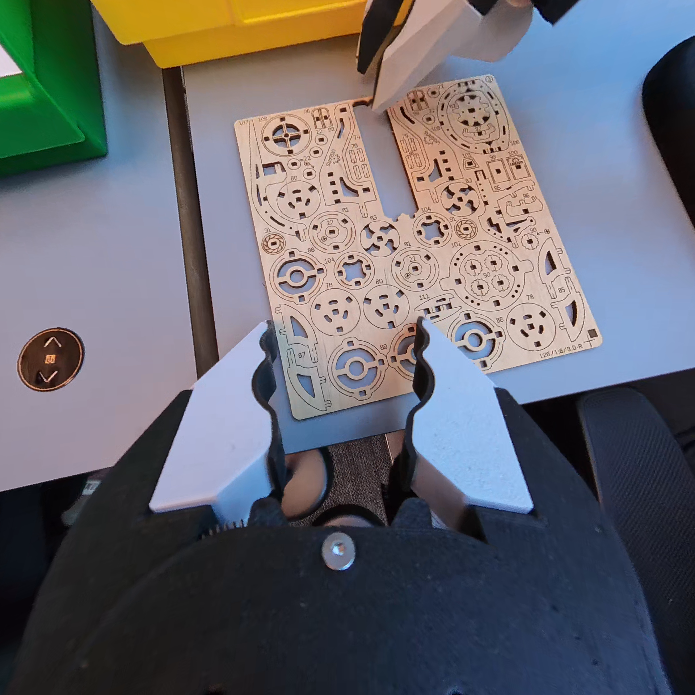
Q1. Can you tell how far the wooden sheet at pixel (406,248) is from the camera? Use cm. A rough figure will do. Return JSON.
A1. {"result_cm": 16}

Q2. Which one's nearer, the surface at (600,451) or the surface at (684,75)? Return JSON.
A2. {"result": "surface at (684,75)"}

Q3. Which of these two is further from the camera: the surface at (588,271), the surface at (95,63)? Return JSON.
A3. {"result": "surface at (95,63)"}

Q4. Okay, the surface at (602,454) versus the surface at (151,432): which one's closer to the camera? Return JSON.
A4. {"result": "surface at (151,432)"}

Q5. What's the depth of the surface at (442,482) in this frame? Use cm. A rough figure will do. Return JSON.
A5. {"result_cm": 7}

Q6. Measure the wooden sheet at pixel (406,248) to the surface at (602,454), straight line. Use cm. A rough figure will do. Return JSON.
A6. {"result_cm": 24}

